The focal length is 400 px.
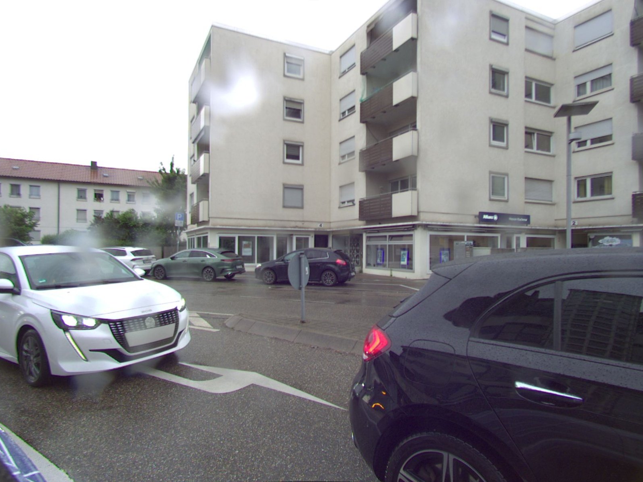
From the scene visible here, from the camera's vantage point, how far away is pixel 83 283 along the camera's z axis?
4.75 meters

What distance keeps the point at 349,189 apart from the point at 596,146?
44.2 ft

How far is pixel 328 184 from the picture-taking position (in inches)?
1063

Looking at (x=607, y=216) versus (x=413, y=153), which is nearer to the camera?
(x=413, y=153)

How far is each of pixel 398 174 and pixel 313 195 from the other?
20.3 feet

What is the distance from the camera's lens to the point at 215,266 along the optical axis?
17216 mm

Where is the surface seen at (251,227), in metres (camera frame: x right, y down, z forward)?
(-4.28, -0.83, 24.62)

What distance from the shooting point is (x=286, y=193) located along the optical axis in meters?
25.6

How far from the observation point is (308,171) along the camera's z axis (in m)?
26.4

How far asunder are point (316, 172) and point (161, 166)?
60.8ft

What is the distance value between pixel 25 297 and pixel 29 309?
6.6 inches

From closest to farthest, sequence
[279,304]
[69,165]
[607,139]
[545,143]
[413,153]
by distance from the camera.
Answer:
[279,304] → [413,153] → [545,143] → [607,139] → [69,165]

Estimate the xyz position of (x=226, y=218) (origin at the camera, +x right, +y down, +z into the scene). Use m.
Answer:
(-5.66, -1.33, 23.89)

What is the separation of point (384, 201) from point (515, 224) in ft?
24.2

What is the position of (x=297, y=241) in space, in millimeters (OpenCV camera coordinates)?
(-1670, 21, 28402)

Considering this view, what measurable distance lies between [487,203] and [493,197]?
554mm

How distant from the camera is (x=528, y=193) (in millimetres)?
22512

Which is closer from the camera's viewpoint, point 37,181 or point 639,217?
point 639,217

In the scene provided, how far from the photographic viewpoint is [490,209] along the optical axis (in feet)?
68.8

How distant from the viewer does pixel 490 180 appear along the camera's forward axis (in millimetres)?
20922

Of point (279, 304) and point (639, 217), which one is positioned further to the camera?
point (639, 217)

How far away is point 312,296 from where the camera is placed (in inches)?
502

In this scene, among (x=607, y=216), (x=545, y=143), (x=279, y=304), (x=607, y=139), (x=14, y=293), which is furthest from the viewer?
(x=607, y=139)
